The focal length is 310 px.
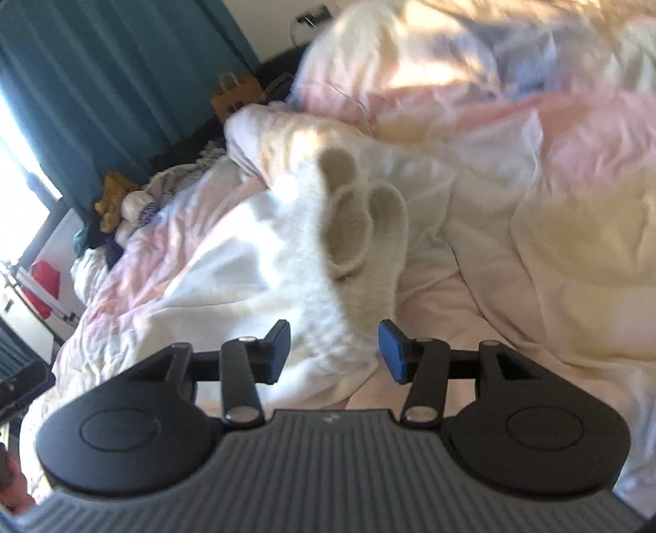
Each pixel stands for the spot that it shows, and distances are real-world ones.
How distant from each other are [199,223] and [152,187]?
919mm

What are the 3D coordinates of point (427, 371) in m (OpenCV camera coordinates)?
(0.025, 0.031, 0.075)

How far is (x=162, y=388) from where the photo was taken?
6.1 cm

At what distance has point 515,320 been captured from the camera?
230 millimetres

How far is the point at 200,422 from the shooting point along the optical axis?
0.052 meters

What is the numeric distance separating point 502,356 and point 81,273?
1793 millimetres

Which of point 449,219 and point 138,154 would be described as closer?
point 449,219

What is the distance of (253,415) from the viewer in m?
0.057

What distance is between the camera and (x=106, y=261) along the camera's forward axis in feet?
3.857

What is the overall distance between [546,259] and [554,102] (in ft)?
1.197

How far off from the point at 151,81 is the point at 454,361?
204.8 centimetres

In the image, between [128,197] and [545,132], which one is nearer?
[545,132]

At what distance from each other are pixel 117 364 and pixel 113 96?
1.614m

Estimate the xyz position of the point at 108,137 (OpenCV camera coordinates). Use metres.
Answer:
(-1.297, -0.685, 1.313)

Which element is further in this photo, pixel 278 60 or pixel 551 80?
pixel 278 60

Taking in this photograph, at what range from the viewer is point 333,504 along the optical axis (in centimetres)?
3.6

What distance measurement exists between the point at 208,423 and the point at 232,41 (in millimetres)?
2268

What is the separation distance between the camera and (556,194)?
0.287 metres

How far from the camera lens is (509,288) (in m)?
0.251

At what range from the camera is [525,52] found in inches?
16.01

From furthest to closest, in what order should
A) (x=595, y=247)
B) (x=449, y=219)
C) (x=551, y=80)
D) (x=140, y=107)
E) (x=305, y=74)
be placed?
1. (x=140, y=107)
2. (x=305, y=74)
3. (x=551, y=80)
4. (x=449, y=219)
5. (x=595, y=247)

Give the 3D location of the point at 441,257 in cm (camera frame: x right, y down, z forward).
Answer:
(11.1, 0.0, 30.1)

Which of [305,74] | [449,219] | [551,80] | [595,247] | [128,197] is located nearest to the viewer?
[595,247]
